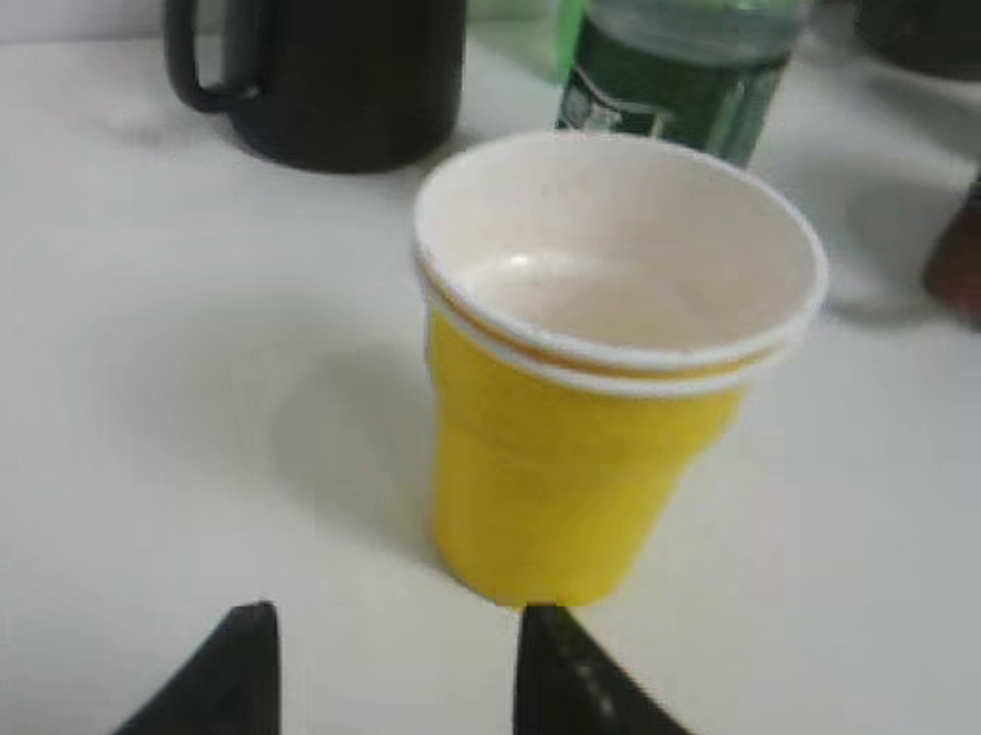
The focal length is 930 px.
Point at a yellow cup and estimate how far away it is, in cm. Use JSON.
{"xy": [570, 434], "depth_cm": 15.5}
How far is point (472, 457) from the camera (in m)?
0.17
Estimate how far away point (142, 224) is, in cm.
30.5
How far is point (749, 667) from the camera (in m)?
0.19
